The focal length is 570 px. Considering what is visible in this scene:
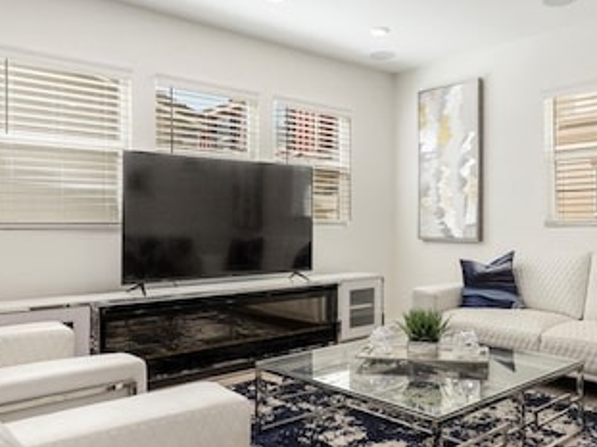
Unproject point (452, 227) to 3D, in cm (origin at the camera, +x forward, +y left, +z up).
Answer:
(505, -143, -3)

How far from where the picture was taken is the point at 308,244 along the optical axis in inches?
190

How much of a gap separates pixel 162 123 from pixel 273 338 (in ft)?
5.95

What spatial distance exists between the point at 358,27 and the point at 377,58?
847 mm

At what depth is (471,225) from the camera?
4.87 metres

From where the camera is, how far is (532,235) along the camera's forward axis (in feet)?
14.5

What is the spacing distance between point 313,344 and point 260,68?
2.34 metres

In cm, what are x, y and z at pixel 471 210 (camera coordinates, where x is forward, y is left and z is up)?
(487, -155, 12)

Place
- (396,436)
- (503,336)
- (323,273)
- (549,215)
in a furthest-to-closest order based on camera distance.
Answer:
(323,273)
(549,215)
(503,336)
(396,436)

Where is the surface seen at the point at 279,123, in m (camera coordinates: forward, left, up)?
(4.96, 0.14, 0.86)

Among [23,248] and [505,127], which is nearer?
[23,248]

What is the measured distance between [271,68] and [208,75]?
1.97 ft

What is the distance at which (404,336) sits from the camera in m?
2.82

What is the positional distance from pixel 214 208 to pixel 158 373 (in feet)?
3.94

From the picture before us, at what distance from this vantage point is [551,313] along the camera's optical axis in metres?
3.86

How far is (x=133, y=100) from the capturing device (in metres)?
4.26

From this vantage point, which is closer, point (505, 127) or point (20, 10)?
point (20, 10)

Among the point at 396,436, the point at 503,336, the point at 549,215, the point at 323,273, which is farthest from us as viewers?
the point at 323,273

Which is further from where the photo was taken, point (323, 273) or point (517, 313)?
point (323, 273)

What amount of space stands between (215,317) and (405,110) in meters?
2.87

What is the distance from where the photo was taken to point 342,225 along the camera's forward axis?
17.6 feet

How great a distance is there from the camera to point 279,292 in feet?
14.4

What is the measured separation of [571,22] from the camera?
160 inches
